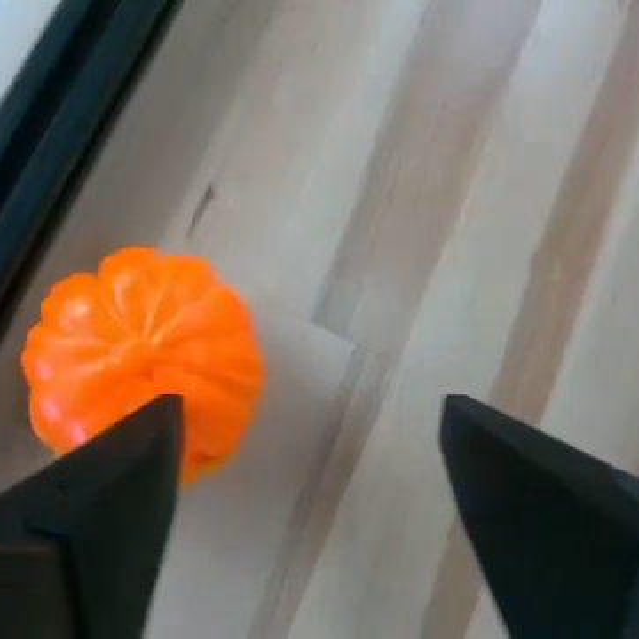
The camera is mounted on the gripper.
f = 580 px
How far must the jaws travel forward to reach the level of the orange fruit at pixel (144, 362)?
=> 0.5 cm
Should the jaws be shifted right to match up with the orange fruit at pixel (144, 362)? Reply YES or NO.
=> NO
